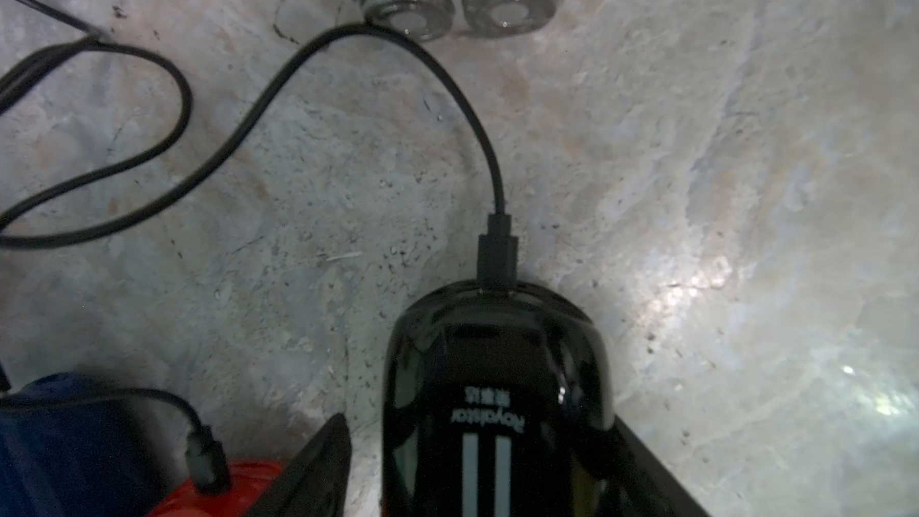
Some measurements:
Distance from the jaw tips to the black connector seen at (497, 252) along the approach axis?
The black connector seen at (497, 252) is 14 mm ahead.
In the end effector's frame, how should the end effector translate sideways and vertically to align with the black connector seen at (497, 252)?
In the gripper frame, pointing the fingers straight at the black connector seen at (497, 252) calls for a shift of 6 mm right and 43 mm up.
